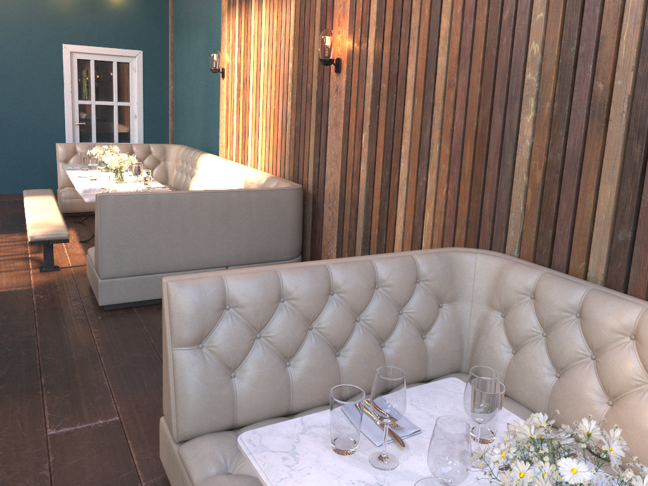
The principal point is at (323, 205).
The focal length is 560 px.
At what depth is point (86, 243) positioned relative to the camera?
5792 millimetres

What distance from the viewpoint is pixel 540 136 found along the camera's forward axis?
270 cm

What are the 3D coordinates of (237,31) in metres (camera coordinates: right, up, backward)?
(-0.96, 1.93, -6.20)

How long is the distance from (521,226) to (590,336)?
0.73m

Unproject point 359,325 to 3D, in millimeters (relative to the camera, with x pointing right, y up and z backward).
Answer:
(160, -538, -2504)

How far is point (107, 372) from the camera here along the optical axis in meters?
3.17

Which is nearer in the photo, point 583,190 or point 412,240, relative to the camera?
point 583,190

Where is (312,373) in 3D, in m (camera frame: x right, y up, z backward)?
(-0.05, -0.70, -2.34)

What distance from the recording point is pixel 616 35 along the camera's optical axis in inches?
92.2

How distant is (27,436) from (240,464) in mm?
1223

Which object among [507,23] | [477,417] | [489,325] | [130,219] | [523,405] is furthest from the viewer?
[130,219]

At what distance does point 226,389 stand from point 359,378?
1.99 feet

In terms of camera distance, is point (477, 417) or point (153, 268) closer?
point (477, 417)

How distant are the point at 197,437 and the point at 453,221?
6.10 ft

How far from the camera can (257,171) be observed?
552 cm

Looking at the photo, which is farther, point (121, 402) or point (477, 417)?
point (121, 402)

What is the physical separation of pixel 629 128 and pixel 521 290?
2.74 ft

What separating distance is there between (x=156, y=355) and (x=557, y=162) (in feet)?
8.24

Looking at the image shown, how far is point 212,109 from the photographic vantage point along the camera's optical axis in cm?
729

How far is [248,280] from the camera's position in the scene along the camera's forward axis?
227 cm

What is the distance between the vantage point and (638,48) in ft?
7.47

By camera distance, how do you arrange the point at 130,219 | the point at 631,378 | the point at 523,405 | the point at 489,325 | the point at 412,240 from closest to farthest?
the point at 631,378, the point at 523,405, the point at 489,325, the point at 412,240, the point at 130,219

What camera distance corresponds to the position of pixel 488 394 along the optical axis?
1.38 metres
